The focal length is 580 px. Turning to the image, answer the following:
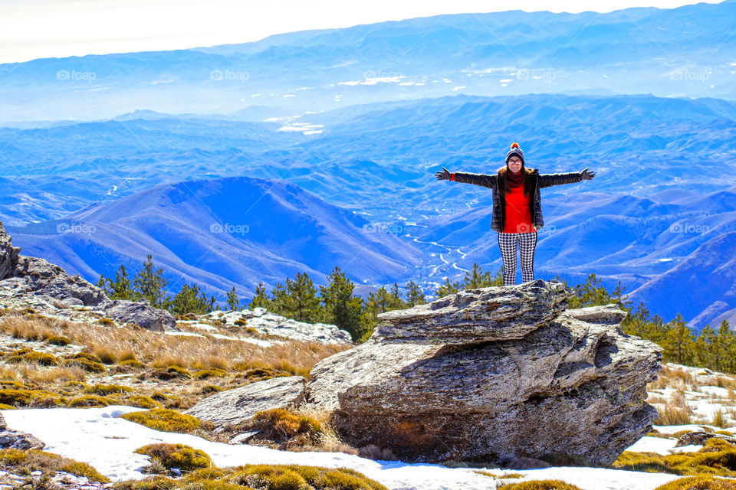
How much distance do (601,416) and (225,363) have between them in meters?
13.0

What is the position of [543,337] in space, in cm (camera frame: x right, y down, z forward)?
(402, 211, 1323)

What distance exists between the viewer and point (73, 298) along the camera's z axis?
3375cm

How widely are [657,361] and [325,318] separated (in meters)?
42.6

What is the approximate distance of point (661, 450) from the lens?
1551 cm

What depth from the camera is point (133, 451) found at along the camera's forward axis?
10.3 m

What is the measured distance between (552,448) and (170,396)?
10323 millimetres

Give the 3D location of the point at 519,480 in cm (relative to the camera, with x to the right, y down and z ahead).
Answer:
(273, 425, 1045)

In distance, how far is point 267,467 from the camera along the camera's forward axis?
984cm

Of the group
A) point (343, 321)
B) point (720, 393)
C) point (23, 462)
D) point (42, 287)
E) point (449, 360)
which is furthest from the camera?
point (343, 321)

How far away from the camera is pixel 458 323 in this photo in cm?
1238

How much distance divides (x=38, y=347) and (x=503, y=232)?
1671cm

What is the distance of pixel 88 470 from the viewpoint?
9062 mm

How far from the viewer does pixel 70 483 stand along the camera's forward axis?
8.60 metres

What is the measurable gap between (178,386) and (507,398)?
1051 centimetres

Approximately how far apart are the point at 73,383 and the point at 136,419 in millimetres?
4574

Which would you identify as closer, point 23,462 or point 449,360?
point 23,462

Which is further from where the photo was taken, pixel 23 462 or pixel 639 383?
pixel 639 383

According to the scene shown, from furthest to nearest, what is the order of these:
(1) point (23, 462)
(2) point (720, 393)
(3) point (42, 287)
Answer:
1. (3) point (42, 287)
2. (2) point (720, 393)
3. (1) point (23, 462)

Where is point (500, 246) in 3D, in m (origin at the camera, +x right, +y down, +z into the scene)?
(3.50, 0.05, 15.32)

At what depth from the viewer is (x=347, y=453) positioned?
40.7 ft

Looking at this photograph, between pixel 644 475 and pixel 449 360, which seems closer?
pixel 644 475

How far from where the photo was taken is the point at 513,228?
48.0 feet
